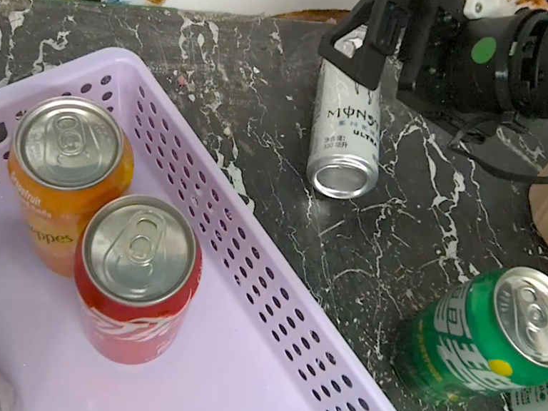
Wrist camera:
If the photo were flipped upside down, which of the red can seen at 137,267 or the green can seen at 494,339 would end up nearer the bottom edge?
the red can

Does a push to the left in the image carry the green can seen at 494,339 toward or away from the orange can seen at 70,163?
toward

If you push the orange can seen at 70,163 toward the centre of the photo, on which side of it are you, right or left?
left

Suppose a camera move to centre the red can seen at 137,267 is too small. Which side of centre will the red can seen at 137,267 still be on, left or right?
left

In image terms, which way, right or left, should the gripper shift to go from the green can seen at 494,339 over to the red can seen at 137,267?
left

